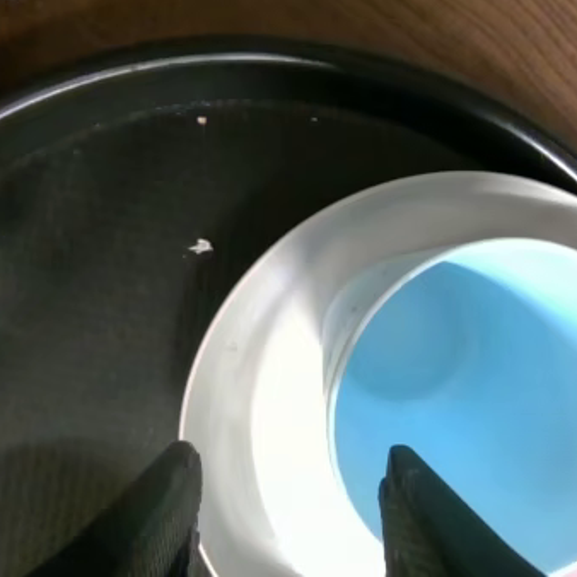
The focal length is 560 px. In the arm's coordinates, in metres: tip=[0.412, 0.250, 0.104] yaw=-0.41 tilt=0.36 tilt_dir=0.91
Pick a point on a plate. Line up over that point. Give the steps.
Plate: pixel (256, 388)
Spot straight below the gripper: (261, 346)
Gap right in the image ≈ -0.002 m
Gap up in the image ≈ -0.016 m
Image right, in the arm's axes = (cos(yaw), sin(yaw)) = (cos(-0.41), sin(-0.41)) = (0.917, -0.399)
Image up, in the arm's axes = (-sin(yaw), cos(yaw)) = (0.399, 0.917)
Move = gap right × image right + gap up × image up = -0.002 × (0.917, -0.399) + (-0.016) × (0.399, 0.917) = (-0.008, -0.014) m
Target = tip + move = (0.412, 0.250) + (-0.008, -0.014) = (0.404, 0.236) m
Distance to move = √((-0.008)² + (-0.014)²) = 0.016 m
Lined up before moving (within 0.02 m)? 0.016 < 0.02, so yes
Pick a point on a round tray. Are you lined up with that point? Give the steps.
Round tray: pixel (2, 338)
Spot straight below the gripper: (261, 346)
Gap right in the image ≈ -0.091 m
Gap up in the image ≈ 0.002 m
Image right, in the arm's axes = (cos(yaw), sin(yaw)) = (cos(-0.41), sin(-0.41)) = (0.917, -0.399)
Image up, in the arm's axes = (-sin(yaw), cos(yaw)) = (0.399, 0.917)
Move = gap right × image right + gap up × image up = -0.091 × (0.917, -0.399) + 0.002 × (0.399, 0.917) = (-0.083, 0.038) m
Target = tip + move = (0.412, 0.250) + (-0.083, 0.038) = (0.329, 0.288) m
Distance to move = √((-0.083)² + 0.038²) = 0.091 m
Lined up (within 0.02 m)? 0.091 ≥ 0.02, so no
